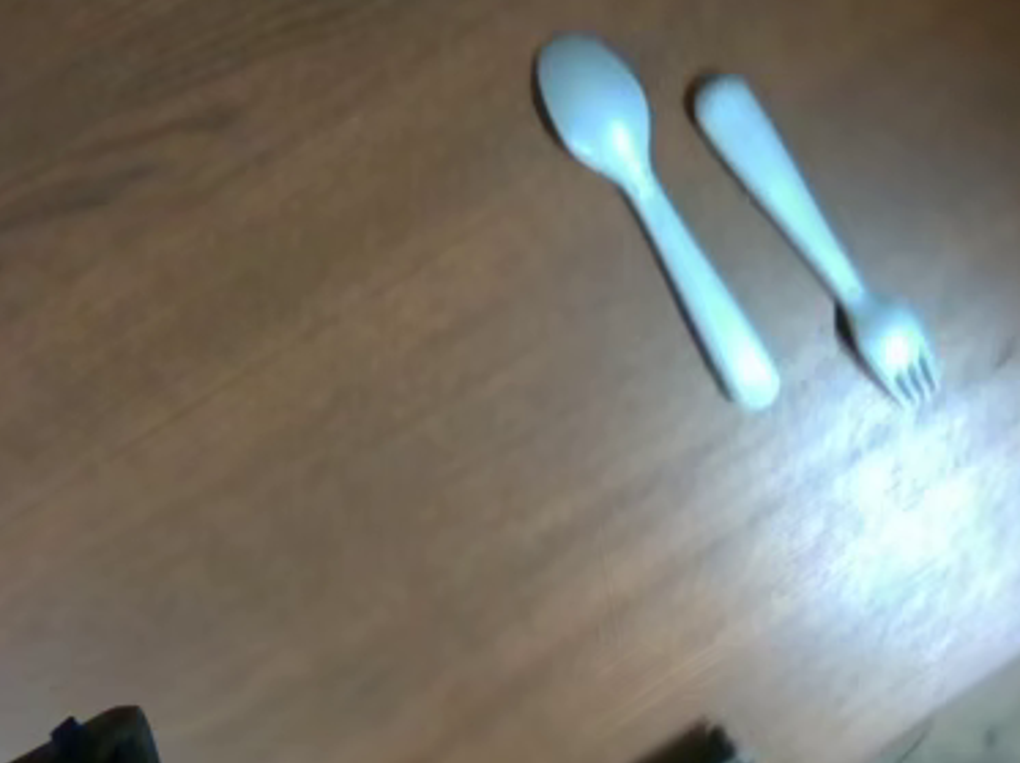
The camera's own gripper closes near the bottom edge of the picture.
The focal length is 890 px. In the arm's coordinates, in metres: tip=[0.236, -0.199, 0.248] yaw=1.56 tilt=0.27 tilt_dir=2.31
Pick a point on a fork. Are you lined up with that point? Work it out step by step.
Fork: pixel (884, 326)
Going straight down, the gripper lands at: (461, 360)
Offset right in the picture ~ 0.168 m
Offset up in the picture ~ 0.012 m
Picture right, in the arm's axes = (cos(yaw), sin(yaw)) = (cos(1.56), sin(1.56)) = (0.011, 1.000)
Picture up, in the arm's axes = (-sin(yaw), cos(yaw)) = (-1.000, 0.011)
Move = offset right * picture right + offset up * picture up = 0.168 * (0.011, 1.000) + 0.012 * (-1.000, 0.011) = (-0.010, 0.168) m
Target = tip + move = (0.236, -0.199) + (-0.010, 0.168) = (0.226, -0.031) m
Distance to move = sqrt((-0.010)**2 + 0.168**2) = 0.168 m
Lined up (within 0.02 m)? 0.168 >= 0.02, so no
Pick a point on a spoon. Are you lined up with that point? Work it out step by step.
Spoon: pixel (592, 94)
Going straight down, the gripper lands at: (461, 360)
Offset right in the picture ~ 0.048 m
Offset up in the picture ~ 0.096 m
Picture right, in the arm's axes = (cos(yaw), sin(yaw)) = (cos(1.56), sin(1.56)) = (0.011, 1.000)
Picture up, in the arm's axes = (-sin(yaw), cos(yaw)) = (-1.000, 0.011)
Move = offset right * picture right + offset up * picture up = 0.048 * (0.011, 1.000) + 0.096 * (-1.000, 0.011) = (-0.095, 0.049) m
Target = tip + move = (0.236, -0.199) + (-0.095, 0.049) = (0.141, -0.150) m
Distance to move = sqrt((-0.095)**2 + 0.049**2) = 0.107 m
Lined up (within 0.02 m)? 0.107 >= 0.02, so no
